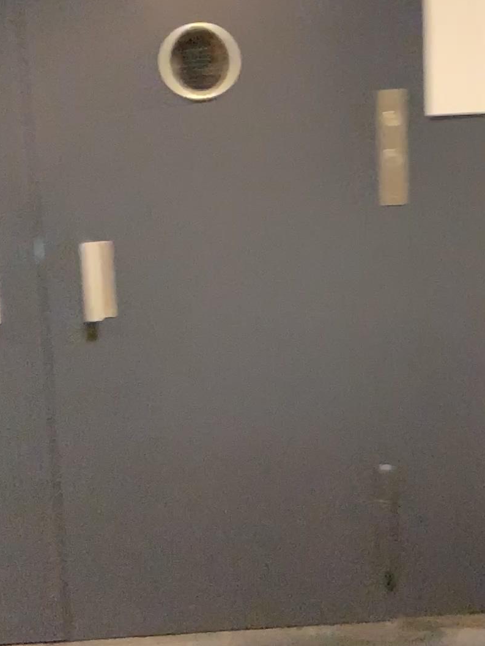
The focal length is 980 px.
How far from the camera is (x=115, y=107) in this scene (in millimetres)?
2316

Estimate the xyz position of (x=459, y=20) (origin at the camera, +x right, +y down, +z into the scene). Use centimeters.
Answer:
(52, -72, 226)

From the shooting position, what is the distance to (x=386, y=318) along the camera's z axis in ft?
8.04

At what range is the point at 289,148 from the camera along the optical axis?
2343mm

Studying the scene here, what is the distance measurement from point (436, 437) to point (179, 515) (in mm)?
690

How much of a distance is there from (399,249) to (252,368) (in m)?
0.47

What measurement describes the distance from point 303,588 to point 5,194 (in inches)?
50.1

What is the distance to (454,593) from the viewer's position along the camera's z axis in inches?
104

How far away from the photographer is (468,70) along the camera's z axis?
229cm

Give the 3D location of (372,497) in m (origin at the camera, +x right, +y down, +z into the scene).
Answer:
(0.34, 0.45, 2.57)

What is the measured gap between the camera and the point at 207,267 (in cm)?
243

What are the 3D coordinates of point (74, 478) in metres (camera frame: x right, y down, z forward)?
(-0.43, 0.39, 2.54)

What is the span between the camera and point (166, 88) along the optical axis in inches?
90.7

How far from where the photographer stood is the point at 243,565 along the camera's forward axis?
2614 mm

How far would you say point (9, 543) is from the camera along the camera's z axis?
2.58 meters
